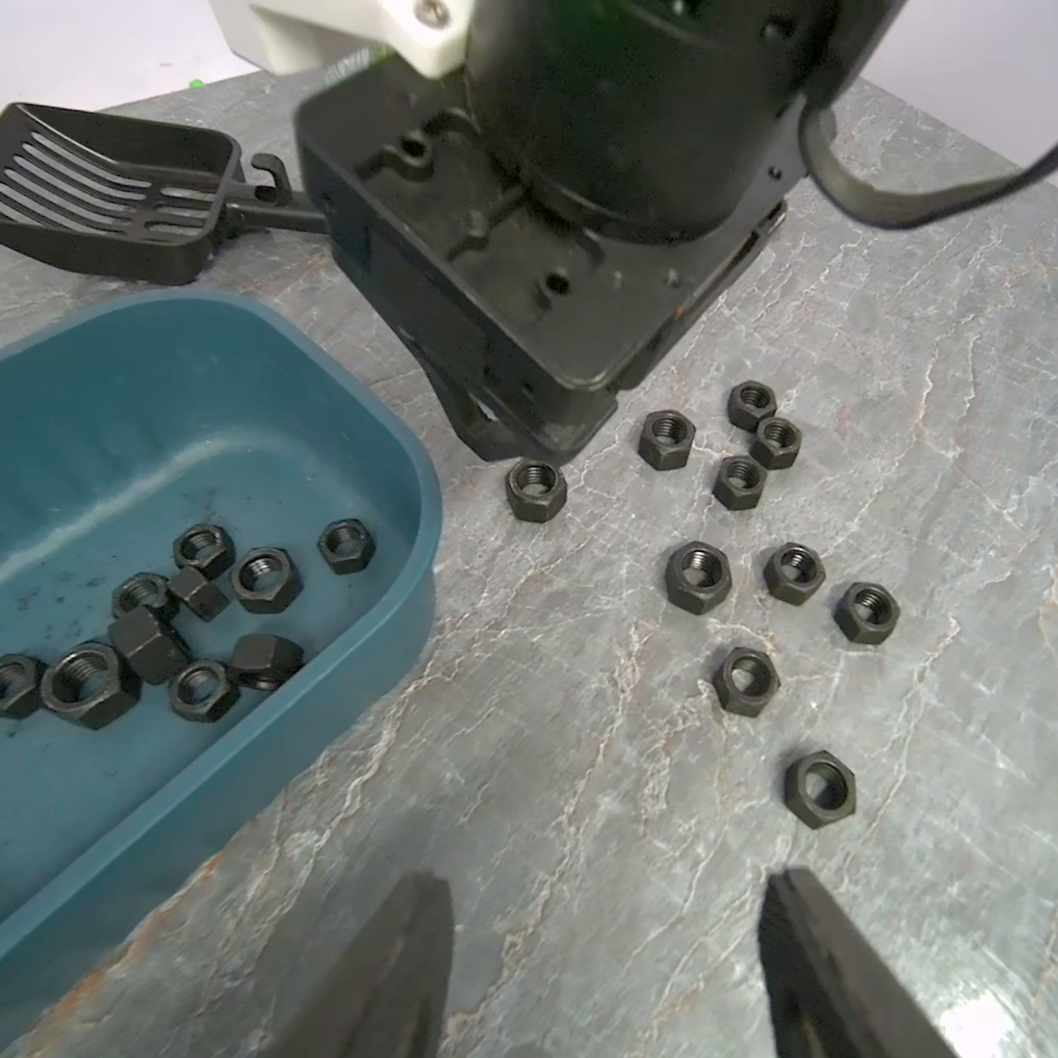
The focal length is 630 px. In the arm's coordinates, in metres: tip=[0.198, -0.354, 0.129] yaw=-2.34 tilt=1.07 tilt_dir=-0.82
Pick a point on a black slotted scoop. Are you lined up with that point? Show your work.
Black slotted scoop: at (84, 193)
Where the gripper would land if it went straight down: (565, 952)
Gap right in the picture ≈ -0.270 m
Gap up in the picture ≈ 0.329 m
Picture right, in the arm's axes = (cos(yaw), sin(yaw)) = (cos(-2.34), sin(-2.34)) = (-0.696, -0.718)
Picture up, in the arm's axes = (-sin(yaw), cos(yaw)) = (0.718, -0.696)
Move = gap right × picture right + gap up × picture up = -0.270 × (-0.696, -0.718) + 0.329 × (0.718, -0.696) = (0.424, -0.035) m
New position = tip + move = (0.198, -0.354) + (0.424, -0.035) = (0.622, -0.389) m
Length of the move = √(0.424² + (-0.035)²) = 0.425 m
Lined up (within 0.02 m)? 0.425 ≥ 0.02, so no
